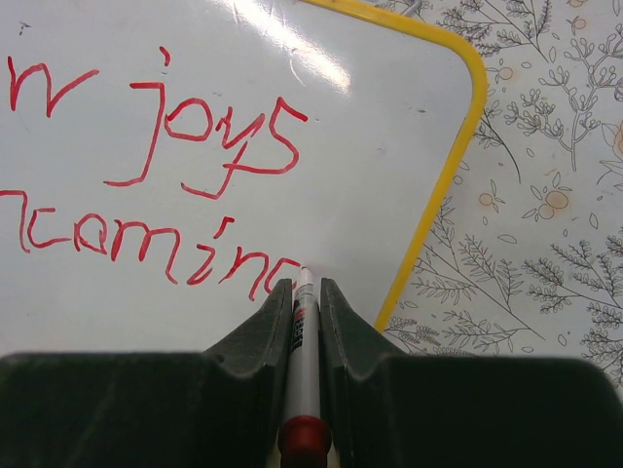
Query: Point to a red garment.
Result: I don't see any red garment in this image.
Query: Give the pixel coordinates of a red marker.
Result: (302, 331)
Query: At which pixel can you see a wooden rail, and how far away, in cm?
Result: I'd need a view that shows the wooden rail, and this one doesn't.
